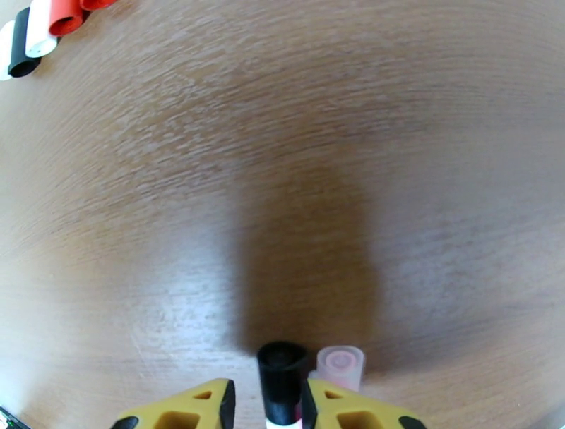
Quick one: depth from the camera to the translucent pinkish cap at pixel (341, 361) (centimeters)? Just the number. 9.1
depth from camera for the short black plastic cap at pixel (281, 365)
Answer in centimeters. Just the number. 8.9
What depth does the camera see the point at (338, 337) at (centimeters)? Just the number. 9.6
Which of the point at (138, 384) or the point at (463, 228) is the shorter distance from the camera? point at (463, 228)
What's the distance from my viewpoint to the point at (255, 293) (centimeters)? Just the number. 9.5
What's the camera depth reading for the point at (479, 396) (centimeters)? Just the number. 9.7
